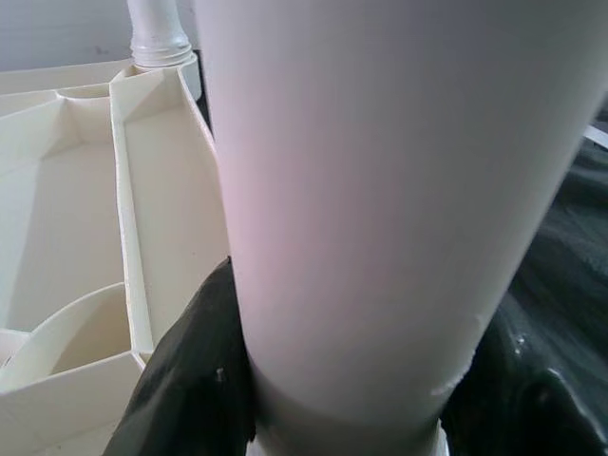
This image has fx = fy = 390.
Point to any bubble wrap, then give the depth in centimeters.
I don't see any bubble wrap in this image.
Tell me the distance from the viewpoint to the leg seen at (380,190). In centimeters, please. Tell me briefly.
4.6 centimetres or so.
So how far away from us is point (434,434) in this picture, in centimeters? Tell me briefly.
Approximately 6.7 centimetres.
